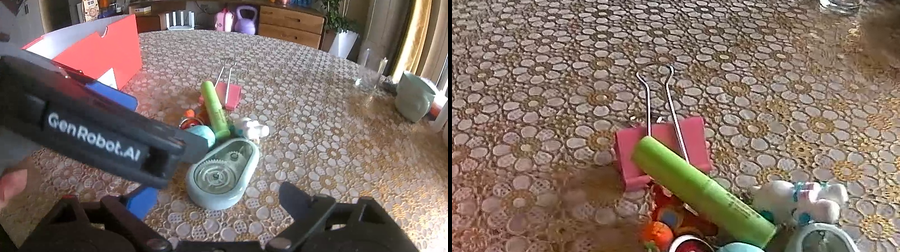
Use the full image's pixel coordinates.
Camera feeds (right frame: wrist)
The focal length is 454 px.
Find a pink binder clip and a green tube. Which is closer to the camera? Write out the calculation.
Pink binder clip: at (693, 141), depth ≈ 25.0 cm
Green tube: at (704, 191), depth ≈ 21.0 cm
Depths: 21.0 < 25.0
Closer: green tube
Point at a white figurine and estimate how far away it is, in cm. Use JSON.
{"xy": [799, 196], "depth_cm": 21.5}
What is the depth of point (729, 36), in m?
0.38
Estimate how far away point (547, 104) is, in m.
0.29
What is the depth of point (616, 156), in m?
0.24
